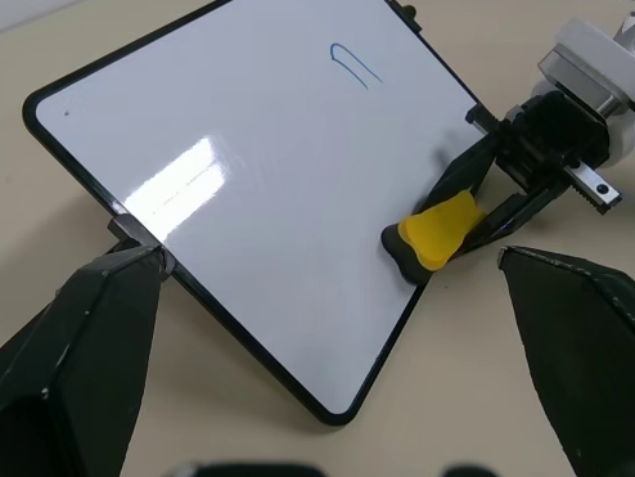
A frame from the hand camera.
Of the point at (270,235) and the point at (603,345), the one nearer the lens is the point at (603,345).
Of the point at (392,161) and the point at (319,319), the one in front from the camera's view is the point at (319,319).
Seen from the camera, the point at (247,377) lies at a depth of 240 millimeters.
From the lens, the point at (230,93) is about 247 millimeters away.
